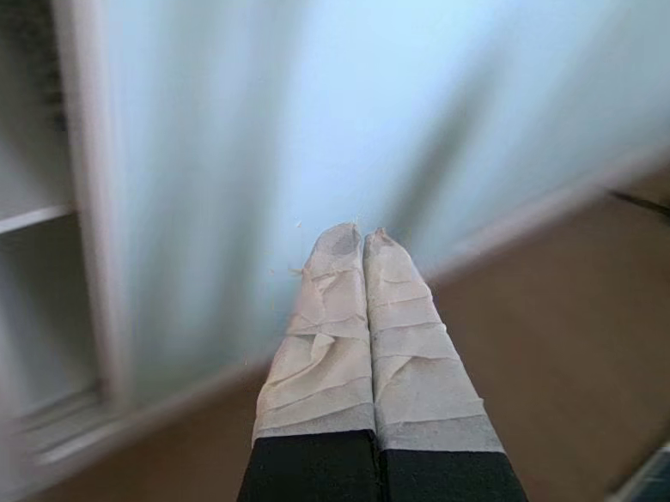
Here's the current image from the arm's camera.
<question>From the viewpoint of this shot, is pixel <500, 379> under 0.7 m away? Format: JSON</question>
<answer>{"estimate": false}</answer>
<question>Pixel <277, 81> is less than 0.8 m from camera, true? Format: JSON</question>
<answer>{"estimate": true}</answer>
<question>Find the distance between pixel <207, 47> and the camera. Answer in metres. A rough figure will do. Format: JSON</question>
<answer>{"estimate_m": 0.44}</answer>
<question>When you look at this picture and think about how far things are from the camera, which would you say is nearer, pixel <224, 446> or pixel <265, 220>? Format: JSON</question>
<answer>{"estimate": "pixel <265, 220>"}</answer>
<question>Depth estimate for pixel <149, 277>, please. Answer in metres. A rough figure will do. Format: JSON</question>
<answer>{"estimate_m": 0.61}</answer>
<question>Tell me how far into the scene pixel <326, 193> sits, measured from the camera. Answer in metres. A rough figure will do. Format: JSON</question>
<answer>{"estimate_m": 0.71}</answer>
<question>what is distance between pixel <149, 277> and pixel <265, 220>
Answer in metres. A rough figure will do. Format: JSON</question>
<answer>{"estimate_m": 0.15}</answer>
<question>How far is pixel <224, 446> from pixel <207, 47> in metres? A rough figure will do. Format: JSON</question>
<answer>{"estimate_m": 0.78}</answer>
